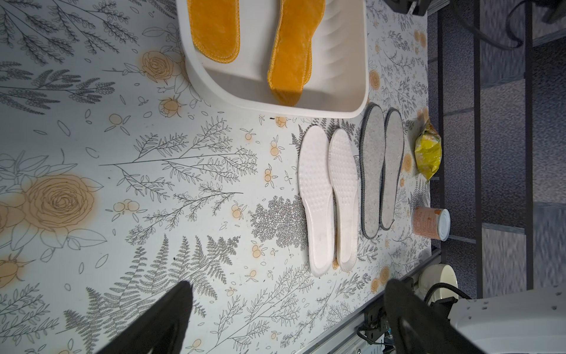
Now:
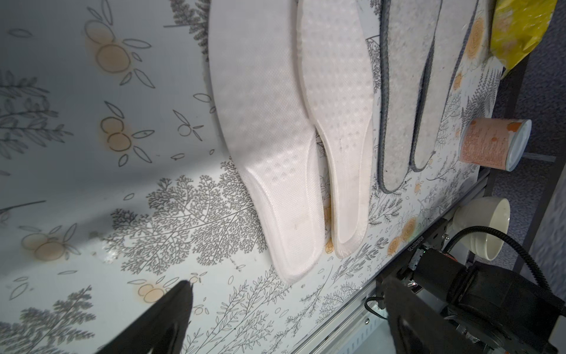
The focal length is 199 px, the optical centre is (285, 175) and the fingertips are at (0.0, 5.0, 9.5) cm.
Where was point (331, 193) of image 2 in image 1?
[337, 227]
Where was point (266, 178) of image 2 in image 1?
[311, 207]
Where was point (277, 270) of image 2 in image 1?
[309, 264]
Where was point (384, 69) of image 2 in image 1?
[362, 169]
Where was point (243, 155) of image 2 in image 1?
[304, 193]
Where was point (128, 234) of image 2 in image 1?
[258, 216]
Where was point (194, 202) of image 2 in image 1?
[282, 210]
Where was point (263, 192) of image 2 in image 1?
[309, 214]
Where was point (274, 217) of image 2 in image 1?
[311, 229]
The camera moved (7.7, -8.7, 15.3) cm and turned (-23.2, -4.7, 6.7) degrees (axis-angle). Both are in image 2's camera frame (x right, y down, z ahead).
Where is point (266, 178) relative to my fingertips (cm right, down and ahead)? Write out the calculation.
Same point in image 1: (311, 207)
Lens distortion: small
With the camera's turn undone = (311, 207) rotated by (23.2, 4.7, -6.7) degrees = (328, 121)
Disparity in x = 328 - 266 = 62 px
Pixels from centre = 328 - 285 = 43 px
Depth = (focal length · move right - pixels from centre · move ahead) / disparity = (199 · 7.7 - 43 · 15.3) / 62 = (1532.3 - 657.9) / 62 = 874.4 / 62 = 14.1 cm
Right of the camera = (x - centre x) · depth / focal length = (266 - 285) · 14.1 / 199 = -1.3 cm
Down from the camera = (y - centre y) · depth / focal length = (178 - 175) · 14.1 / 199 = 0.2 cm
Offset = (right, down, depth) - fingertips = (-1.3, 0.2, 14.1) - (0.0, 5.0, 9.5) = (-1.3, -4.8, 4.6) cm
If I closed now, would that point be between the fingertips? no
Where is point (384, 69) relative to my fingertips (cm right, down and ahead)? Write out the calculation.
Same point in image 1: (362, 169)
Lens distortion: small
With the camera's turn undone = (362, 169) rotated by (23.2, 4.7, -6.7) degrees = (385, 69)
Disparity in x = 385 - 384 = 1 px, too small to triangulate
Depth by eye ≈ 18.6 cm
Right of the camera ≈ 9.3 cm
Down from the camera ≈ -9.3 cm
Offset = (right, down, depth) - fingertips = (9.3, -9.3, 18.6) - (0.0, 5.0, 9.5) = (9.3, -14.3, 9.1) cm
If I closed now, would that point be between the fingertips? no
